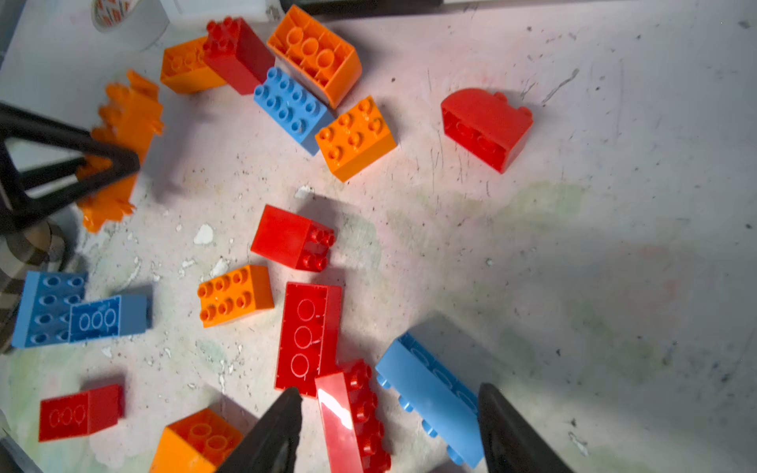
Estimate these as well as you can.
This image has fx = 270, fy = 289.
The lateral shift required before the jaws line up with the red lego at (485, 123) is six centimetres to the right.
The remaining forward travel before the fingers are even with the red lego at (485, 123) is ten centimetres.
